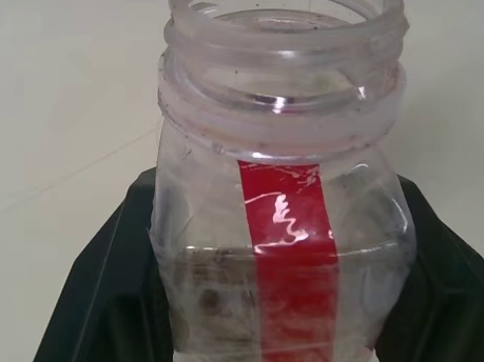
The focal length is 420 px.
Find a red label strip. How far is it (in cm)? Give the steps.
Position in the image: (288, 223)
Edge pixels: (258, 276), (338, 267)
Size in the image = sqrt((338 - 258)**2 + (276 - 267)**2) = 81 px
Actual size ~ 1.1 cm
Distance from the camera = focal length * actual size / size in the image = 420 * 1.1 / 81 = 5.7 cm
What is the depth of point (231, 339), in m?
0.066
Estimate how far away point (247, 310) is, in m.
0.062
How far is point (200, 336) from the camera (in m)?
0.066
